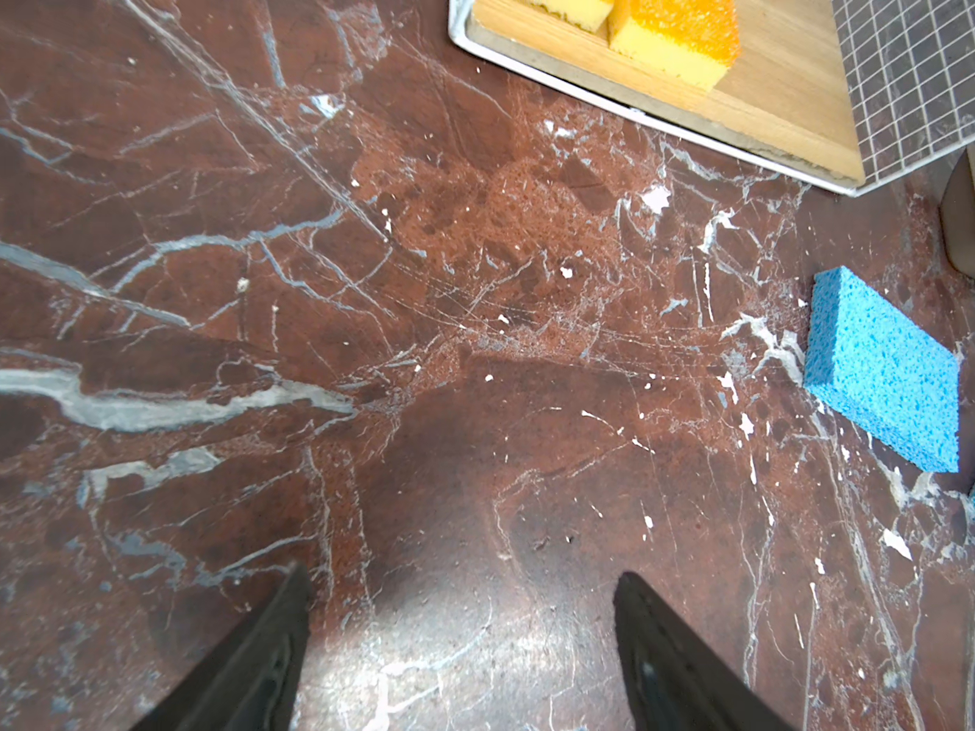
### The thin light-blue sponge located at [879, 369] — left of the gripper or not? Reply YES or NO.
NO.

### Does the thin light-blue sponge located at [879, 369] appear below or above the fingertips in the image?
Above.

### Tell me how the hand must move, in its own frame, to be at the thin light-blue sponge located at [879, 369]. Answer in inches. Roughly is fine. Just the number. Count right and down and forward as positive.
[10, 1, 6]

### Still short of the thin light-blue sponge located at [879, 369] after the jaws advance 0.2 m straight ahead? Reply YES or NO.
NO.

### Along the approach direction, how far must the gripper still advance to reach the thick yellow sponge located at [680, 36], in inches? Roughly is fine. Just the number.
8

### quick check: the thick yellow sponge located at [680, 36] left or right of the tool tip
right

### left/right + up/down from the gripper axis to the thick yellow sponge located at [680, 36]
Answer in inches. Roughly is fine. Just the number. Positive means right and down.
[5, -5]

